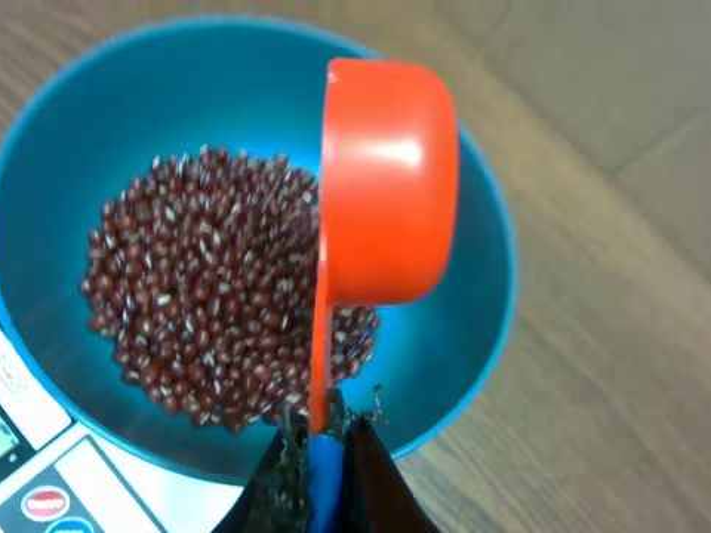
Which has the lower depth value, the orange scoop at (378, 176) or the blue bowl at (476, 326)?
The orange scoop.
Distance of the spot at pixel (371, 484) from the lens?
65 millimetres.
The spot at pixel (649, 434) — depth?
290 millimetres.
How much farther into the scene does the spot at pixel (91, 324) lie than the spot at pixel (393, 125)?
64 millimetres.
